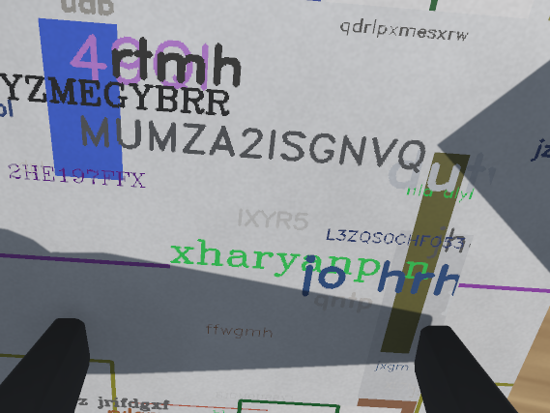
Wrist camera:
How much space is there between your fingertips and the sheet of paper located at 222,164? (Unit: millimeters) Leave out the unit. 41
